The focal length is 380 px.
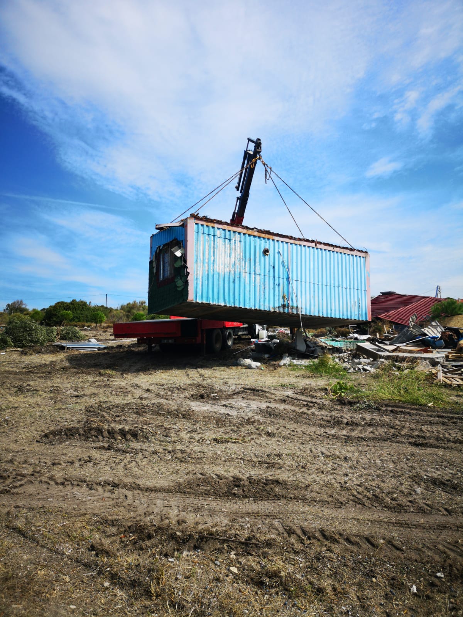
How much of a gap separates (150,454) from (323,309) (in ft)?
34.2

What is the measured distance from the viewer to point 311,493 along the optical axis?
10.0 ft

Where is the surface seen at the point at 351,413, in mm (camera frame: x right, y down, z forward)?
(1793, 1574, 5688)

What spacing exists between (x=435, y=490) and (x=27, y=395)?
21.2 ft

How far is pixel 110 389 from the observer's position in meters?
7.62

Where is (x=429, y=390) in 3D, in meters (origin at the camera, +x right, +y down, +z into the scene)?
(3.57, 1.49, 6.86)

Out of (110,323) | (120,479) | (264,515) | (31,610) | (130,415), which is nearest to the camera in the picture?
(31,610)

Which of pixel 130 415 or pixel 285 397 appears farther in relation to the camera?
pixel 285 397

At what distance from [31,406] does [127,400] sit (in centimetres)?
147

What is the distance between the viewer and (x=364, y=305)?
47.5 feet

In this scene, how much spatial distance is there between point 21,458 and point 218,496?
2122mm

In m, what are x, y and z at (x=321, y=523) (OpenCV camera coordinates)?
(0.62, 1.50, 2.64)

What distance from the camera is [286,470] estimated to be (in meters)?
3.51

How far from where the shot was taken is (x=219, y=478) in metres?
3.32

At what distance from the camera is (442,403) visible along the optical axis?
6.17m

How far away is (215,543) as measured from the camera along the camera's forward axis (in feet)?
8.00

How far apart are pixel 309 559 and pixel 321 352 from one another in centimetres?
1150

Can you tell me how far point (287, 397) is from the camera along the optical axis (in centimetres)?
678

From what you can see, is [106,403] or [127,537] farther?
[106,403]

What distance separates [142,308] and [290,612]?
3924cm

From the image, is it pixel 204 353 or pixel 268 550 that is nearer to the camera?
pixel 268 550

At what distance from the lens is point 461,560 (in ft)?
7.41

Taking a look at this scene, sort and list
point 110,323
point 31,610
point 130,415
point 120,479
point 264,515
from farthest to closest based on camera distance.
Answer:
point 110,323
point 130,415
point 120,479
point 264,515
point 31,610
